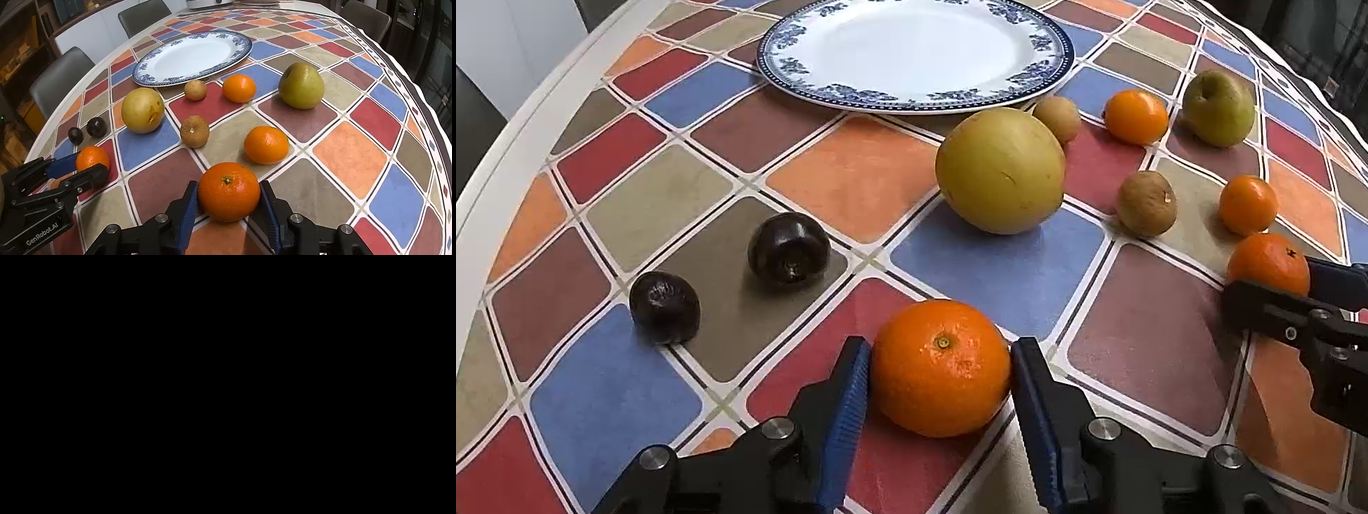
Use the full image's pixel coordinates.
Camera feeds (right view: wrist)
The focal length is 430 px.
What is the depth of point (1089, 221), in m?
0.183
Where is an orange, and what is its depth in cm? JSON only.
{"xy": [942, 366], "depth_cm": 10.0}
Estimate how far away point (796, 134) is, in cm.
21.3
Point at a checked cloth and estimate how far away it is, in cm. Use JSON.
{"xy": [1002, 268], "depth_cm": 16.4}
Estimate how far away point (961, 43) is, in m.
0.285
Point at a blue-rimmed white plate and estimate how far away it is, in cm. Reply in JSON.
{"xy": [918, 102], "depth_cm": 21.3}
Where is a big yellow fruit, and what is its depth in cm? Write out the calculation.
Pixel: (1002, 171)
Endpoints: (959, 122), (1047, 219)
Size in the image = sqrt((1047 - 959)^2 + (219 - 122)^2) = 131 px
Real size ≈ 4.7 cm
Depth = focal length * real size / size in the image = 430 * 4.7 / 131 = 15.4 cm
